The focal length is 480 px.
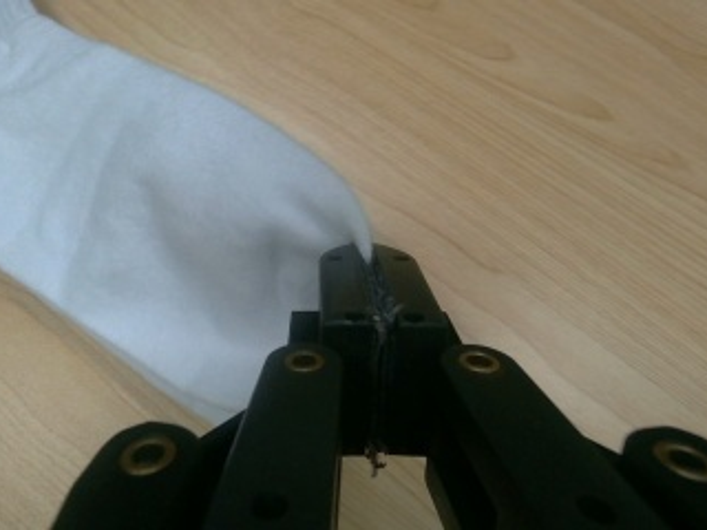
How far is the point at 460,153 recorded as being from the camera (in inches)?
8.00

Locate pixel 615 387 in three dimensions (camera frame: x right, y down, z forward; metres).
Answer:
(0.094, 0.044, 0.180)

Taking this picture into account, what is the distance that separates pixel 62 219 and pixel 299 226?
3.45 inches

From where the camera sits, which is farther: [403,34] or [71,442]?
[403,34]

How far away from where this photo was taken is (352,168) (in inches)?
7.62

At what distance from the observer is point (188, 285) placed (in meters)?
0.165

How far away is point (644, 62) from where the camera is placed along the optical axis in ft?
0.766

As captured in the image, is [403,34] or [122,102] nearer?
[122,102]

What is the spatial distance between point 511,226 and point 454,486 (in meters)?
0.141

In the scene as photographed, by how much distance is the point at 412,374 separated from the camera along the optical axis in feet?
0.262

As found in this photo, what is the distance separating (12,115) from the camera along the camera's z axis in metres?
0.174

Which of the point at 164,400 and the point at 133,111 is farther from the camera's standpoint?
the point at 133,111

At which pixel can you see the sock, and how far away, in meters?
[122,199], 0.169 meters

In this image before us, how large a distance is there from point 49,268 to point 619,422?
20.9cm

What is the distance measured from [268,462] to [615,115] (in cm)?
22.7

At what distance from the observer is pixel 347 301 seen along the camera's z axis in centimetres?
8.6

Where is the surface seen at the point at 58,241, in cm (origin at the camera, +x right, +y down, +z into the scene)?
(-10.7, -0.8, 16.5)

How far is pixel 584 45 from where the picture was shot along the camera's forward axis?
9.13 inches
